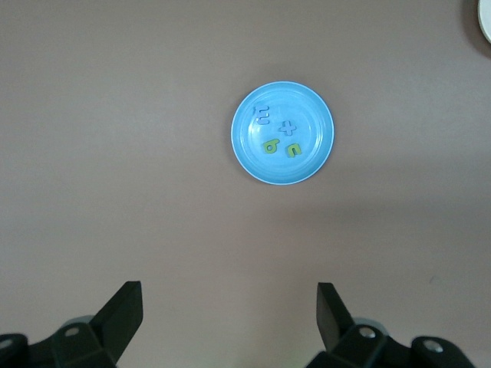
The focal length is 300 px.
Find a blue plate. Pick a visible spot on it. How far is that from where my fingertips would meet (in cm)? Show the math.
Where the fingertips would meet: at (229, 299), depth ≈ 16.4 cm
Blue plate: at (281, 124), depth ≈ 59.5 cm
Ahead = object depth − fingertip depth = 59.5 − 16.4 = 43.1 cm
Right of the fingertips ≈ 7.8 cm
Down from the fingertips ≈ -18.8 cm
Distance = √(ahead² + right² + down²) = √(43.1² + 7.8² + (-18.8)²) = 47.7 cm
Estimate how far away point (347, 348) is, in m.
0.097
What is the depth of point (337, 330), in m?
0.116
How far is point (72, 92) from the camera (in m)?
0.603
